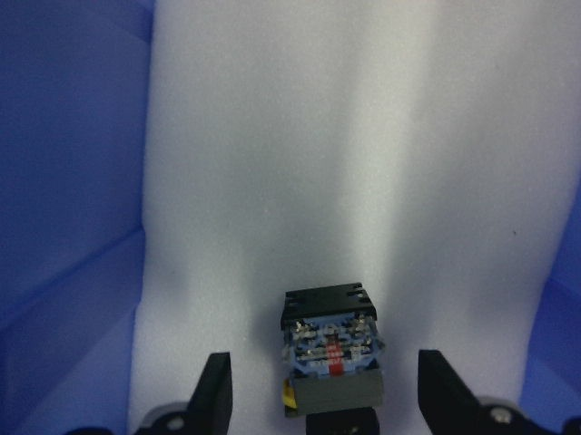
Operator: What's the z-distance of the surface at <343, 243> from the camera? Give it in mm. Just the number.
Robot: 177
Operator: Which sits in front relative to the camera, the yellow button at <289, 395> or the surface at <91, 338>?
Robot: surface at <91, 338>
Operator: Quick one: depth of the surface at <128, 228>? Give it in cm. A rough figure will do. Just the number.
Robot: 16
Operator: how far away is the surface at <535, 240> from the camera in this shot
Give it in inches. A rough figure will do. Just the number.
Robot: 7
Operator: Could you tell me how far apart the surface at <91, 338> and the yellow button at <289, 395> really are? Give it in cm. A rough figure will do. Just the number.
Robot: 7
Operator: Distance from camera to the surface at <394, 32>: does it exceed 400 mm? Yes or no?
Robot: No
